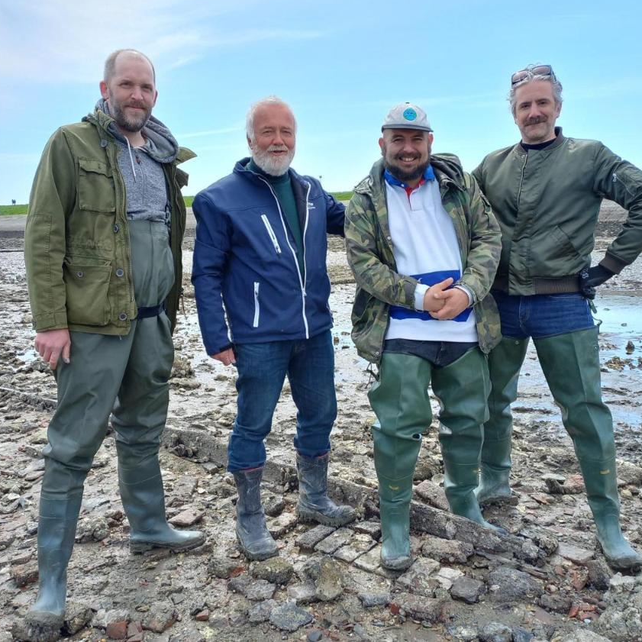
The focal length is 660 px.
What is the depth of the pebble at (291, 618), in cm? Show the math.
Opposite edges: (269, 617), (313, 617)
Actual size ≈ 21.4 cm
Size in the image = 313 − 269 = 44 px
Depth = focal length × actual size / size in the image = 660 × 21.4 / 44 = 321.0 cm
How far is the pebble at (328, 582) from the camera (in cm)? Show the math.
Opposite edges: (328, 558), (328, 601)
Actual size ≈ 22.4 cm
Size in the image = 601 − 558 = 43 px
Depth = focal length × actual size / size in the image = 660 × 22.4 / 43 = 343.8 cm
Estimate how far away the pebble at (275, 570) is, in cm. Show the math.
Opposite edges: (253, 564), (294, 576)
Actual size ≈ 22.6 cm
Size in the image = √((294 − 253)² + (576 − 564)²) = 43 px
Depth = focal length × actual size / size in the image = 660 × 22.6 / 43 = 346.9 cm
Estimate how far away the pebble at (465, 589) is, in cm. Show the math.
Opposite edges: (452, 583), (481, 594)
Actual size ≈ 16.0 cm
Size in the image = √((481 − 452)² + (594 − 583)²) = 31 px
Depth = focal length × actual size / size in the image = 660 × 16.0 / 31 = 340.6 cm
